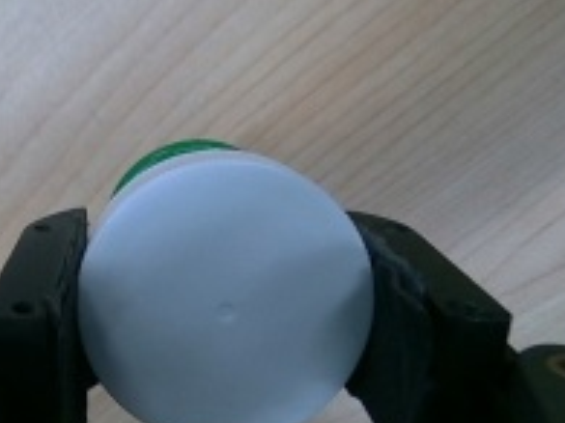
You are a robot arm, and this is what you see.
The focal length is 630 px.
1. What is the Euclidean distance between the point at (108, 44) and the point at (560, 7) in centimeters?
about 11.8 centimetres
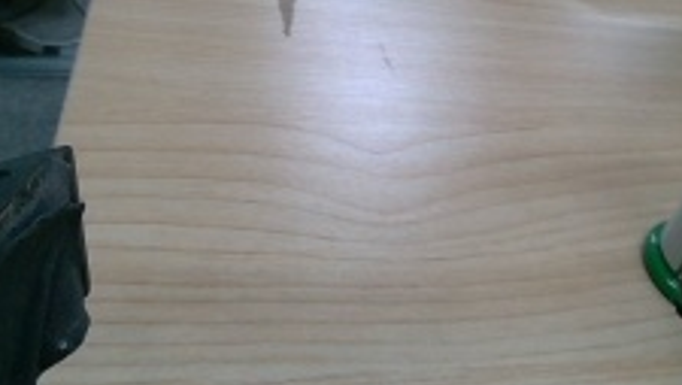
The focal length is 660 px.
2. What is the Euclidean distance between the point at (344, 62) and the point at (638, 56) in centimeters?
about 13.0 centimetres
